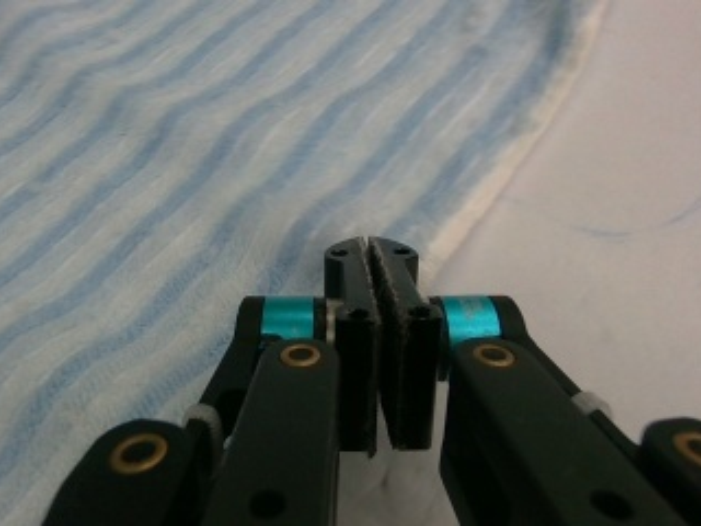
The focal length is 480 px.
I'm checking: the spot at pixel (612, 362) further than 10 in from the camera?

no

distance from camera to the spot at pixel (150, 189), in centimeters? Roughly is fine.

13 cm

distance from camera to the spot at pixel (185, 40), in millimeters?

159 mm

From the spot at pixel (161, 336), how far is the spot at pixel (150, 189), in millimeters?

44 mm

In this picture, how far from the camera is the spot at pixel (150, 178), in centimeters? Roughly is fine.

13 cm

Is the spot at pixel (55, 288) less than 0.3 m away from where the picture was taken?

yes

